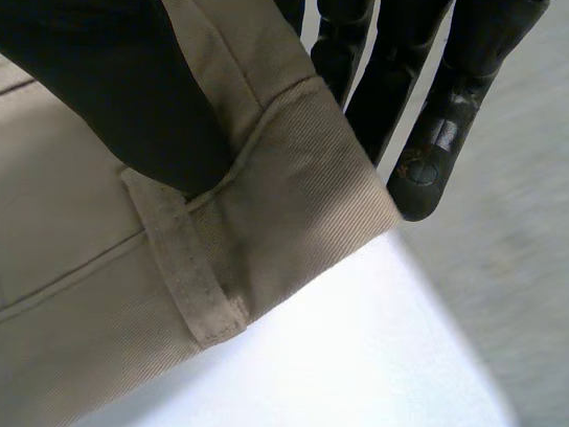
Depth-wise, the white table at (393, 380) or the spot at (422, 290): which comes first? Answer: the white table at (393, 380)
is the spot at (448, 301) more distant from the lens than the spot at (555, 36)
True or false? Answer: true
Estimate how far the spot at (555, 36) lies from the white table at (393, 380) in the physical scene. Answer: 0.494 meters
How long would a straight line from the spot at (448, 301) to the spot at (412, 399) be? Answer: 0.243 meters
